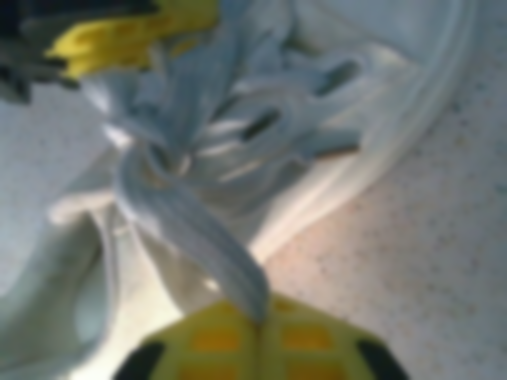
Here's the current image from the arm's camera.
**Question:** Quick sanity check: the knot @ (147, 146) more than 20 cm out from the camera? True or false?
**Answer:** false

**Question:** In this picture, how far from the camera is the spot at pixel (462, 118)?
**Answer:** 13.8 cm

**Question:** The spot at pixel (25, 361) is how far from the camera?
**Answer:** 11.2 cm

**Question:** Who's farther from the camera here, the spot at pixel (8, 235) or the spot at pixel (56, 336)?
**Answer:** the spot at pixel (8, 235)

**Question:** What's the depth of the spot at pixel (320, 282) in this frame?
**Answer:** 15.3 cm

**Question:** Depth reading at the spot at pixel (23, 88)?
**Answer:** 12.4 cm

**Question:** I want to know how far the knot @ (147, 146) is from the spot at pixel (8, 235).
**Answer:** 23.0 cm

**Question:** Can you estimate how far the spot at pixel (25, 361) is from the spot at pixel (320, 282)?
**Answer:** 12.4 cm

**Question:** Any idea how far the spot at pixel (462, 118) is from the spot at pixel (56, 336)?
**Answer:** 19.3 cm

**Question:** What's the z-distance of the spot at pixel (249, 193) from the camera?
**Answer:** 11.4 cm

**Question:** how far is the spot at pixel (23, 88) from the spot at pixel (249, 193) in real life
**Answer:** 10.2 cm

